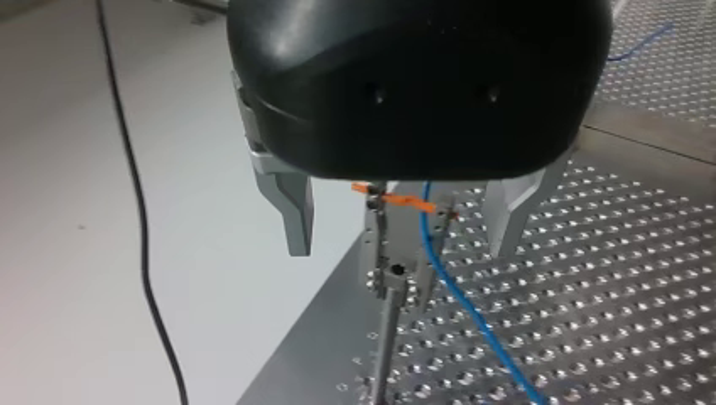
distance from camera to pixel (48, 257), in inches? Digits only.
48.0

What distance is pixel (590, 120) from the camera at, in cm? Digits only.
52.3

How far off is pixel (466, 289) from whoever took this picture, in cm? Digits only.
36.1

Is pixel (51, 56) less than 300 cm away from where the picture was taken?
Yes.

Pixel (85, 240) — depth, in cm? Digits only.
126.0

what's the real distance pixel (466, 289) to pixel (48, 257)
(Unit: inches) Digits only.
46.7

